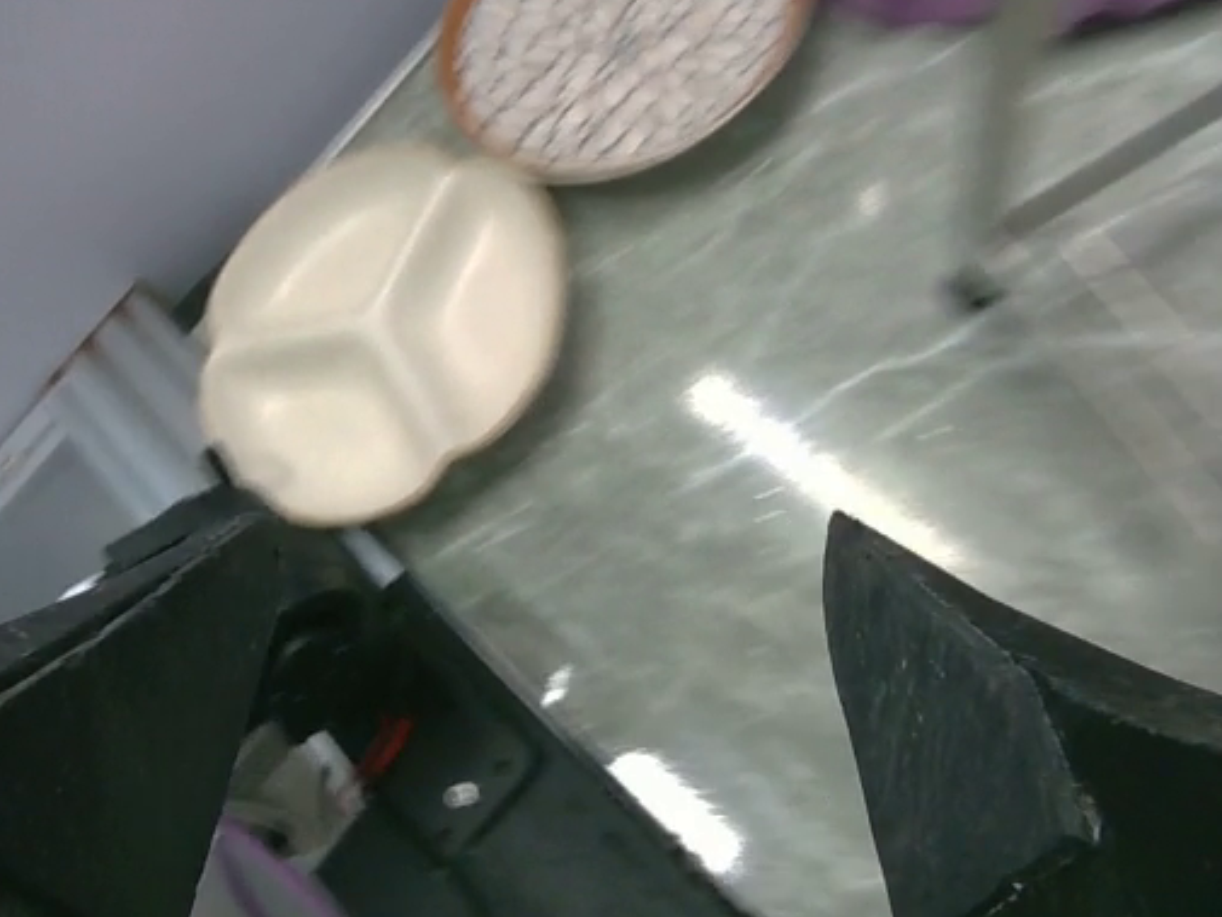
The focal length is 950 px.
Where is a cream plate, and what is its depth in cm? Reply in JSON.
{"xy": [383, 318], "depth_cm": 50.9}
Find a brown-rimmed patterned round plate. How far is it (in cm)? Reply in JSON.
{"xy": [625, 15], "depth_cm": 55.6}
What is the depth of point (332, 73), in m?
0.607
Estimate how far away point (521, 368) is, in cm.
46.8
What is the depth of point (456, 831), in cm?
42.3
